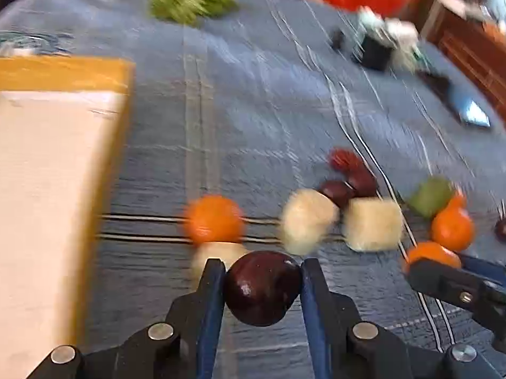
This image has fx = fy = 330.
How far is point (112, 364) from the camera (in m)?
0.065
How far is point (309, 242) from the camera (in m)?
0.199
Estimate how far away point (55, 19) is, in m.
0.366
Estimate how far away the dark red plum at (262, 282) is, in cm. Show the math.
Actual size ≈ 2.8 cm
Opposite edges: (246, 324), (275, 251)
Size in pixels = √((275 − 246)² + (324 − 251)²) = 79 px
Depth = focal length × actual size ÷ size in pixels = 330 × 2.8 ÷ 79 = 11.7 cm
